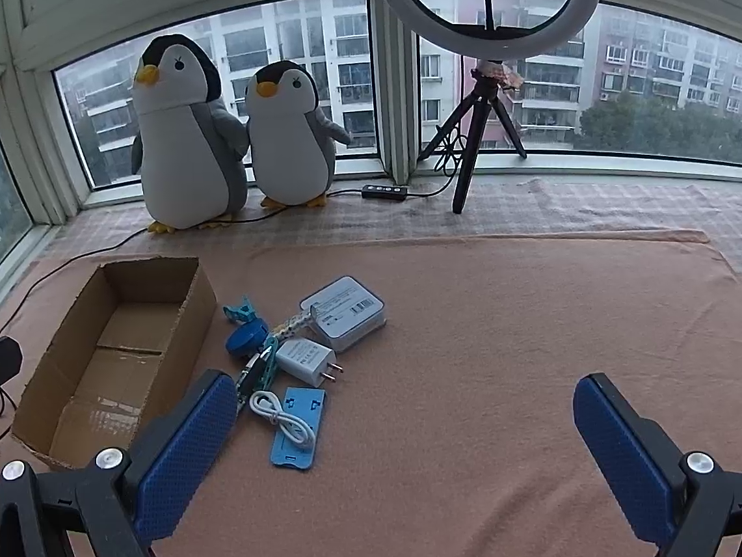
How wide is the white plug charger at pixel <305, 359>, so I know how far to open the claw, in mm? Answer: Approx. 38 millimetres
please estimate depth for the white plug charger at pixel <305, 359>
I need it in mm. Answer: Approx. 351 millimetres
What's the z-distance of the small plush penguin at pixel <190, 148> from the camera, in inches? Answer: Approx. 19.7 inches
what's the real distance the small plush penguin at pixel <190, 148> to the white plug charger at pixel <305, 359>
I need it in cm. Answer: Approx. 36.0 centimetres
